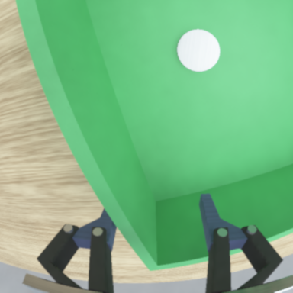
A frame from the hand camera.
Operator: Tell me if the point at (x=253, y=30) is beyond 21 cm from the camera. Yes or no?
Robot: no
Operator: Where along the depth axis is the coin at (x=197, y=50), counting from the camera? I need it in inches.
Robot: 3.8 in
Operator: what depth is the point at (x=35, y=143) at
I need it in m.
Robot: 0.134 m
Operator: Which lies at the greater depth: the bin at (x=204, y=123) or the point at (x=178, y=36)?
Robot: the bin at (x=204, y=123)
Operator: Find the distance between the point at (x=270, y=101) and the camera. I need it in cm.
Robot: 11.0 cm
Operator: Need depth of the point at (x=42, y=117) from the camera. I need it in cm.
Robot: 12.4 cm
